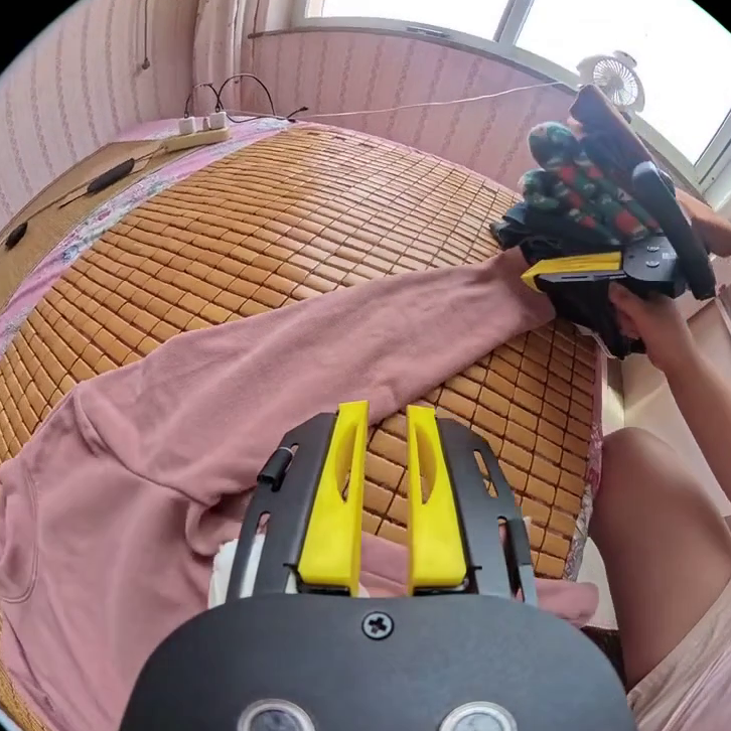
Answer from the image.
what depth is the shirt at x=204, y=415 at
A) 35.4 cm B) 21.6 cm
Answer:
B) 21.6 cm
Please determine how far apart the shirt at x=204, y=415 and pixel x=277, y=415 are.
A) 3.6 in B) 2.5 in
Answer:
B) 2.5 in
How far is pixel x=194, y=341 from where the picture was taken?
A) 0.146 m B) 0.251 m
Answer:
B) 0.251 m
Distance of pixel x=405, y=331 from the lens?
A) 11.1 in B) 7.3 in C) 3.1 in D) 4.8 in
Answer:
A) 11.1 in
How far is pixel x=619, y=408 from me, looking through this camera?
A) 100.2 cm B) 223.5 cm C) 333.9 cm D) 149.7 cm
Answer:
A) 100.2 cm
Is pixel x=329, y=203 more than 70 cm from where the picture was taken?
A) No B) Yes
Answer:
A) No
